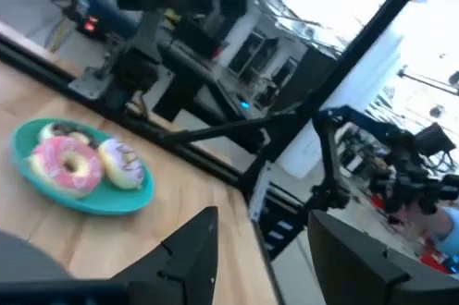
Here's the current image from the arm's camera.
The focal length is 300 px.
remaining end effector advance to the mini donut at pixel [57, 128] (meters)?
0.316 m

left or right to line up w/ the light-blue plate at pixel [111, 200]?
Left

From the fingertips, how far forward (along the gripper axis) is the light-blue plate (meters)?
0.271 m

